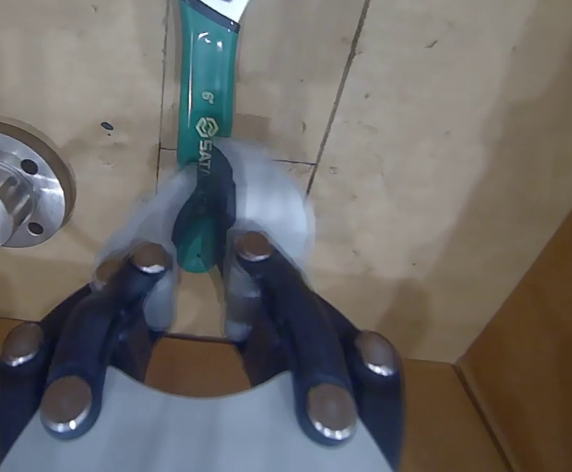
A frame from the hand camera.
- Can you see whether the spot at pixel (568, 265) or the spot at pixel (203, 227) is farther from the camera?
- the spot at pixel (568, 265)
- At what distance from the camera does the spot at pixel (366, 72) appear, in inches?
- approx. 4.6 inches
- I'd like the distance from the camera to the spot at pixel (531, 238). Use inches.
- approx. 6.9 inches
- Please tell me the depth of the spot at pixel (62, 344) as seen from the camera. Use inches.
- approx. 2.5 inches
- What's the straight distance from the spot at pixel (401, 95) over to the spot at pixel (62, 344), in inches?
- approx. 4.9 inches
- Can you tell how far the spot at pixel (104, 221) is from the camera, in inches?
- approx. 5.5 inches
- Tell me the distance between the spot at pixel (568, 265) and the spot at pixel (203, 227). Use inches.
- approx. 6.2 inches
